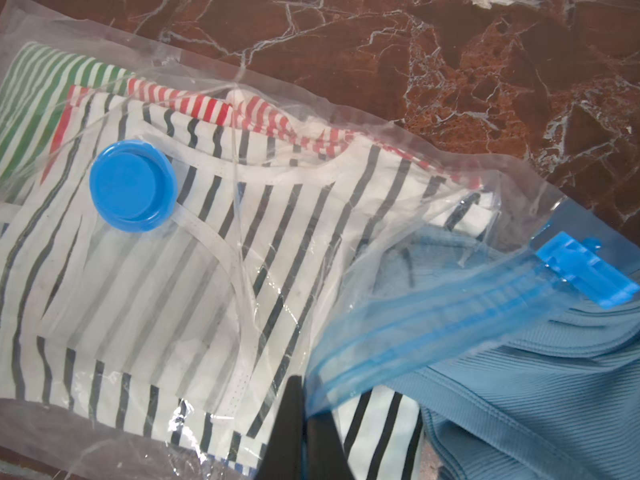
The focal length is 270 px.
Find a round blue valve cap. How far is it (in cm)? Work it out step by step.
Position in the image: (132, 179)
Endpoints: (124, 140), (142, 231)
Size in pixels = √((142 - 124)² + (231 - 140)²) = 93 px
True size ≈ 6.1 cm
Distance from the camera = focal length × true size / size in pixels = 270 × 6.1 / 93 = 17.7 cm
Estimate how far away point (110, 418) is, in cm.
18.2
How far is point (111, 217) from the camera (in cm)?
18.0
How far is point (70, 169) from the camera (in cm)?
20.5
